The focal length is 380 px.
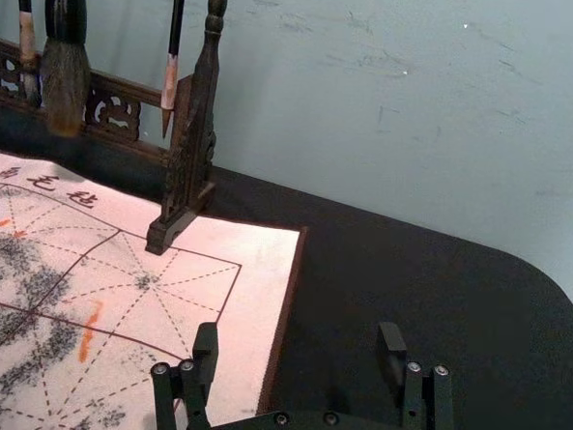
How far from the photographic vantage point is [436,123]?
1.260ft

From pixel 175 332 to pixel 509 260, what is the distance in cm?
36.2

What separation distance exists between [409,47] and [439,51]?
0.091 feet

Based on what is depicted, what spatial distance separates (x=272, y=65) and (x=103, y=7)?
187mm

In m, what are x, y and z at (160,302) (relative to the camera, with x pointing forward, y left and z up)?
(0.242, 0.081, -0.057)

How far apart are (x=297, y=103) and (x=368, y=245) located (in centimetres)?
16.3

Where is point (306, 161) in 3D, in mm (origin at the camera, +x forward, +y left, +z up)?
(421, -22, 59)

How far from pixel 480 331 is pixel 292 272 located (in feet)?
0.514

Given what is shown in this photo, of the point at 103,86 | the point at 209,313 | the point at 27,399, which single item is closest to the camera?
the point at 27,399

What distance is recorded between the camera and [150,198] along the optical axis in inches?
13.58

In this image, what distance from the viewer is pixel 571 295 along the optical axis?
44.3 cm

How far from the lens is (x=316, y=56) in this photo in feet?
1.227

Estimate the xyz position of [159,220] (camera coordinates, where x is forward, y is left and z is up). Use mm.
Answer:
(283, 95, -4)

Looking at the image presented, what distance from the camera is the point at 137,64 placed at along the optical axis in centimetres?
40.7

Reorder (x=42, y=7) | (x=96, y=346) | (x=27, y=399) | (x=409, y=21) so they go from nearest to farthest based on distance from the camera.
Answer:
1. (x=27, y=399)
2. (x=96, y=346)
3. (x=409, y=21)
4. (x=42, y=7)

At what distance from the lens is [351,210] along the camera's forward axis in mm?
424

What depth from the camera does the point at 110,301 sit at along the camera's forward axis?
231mm

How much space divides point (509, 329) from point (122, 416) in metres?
0.294

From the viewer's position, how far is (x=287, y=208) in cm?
39.4

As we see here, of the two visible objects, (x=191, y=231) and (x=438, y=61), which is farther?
(x=438, y=61)

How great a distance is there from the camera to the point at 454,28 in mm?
346

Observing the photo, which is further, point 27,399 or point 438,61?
point 438,61

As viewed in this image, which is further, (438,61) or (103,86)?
(438,61)
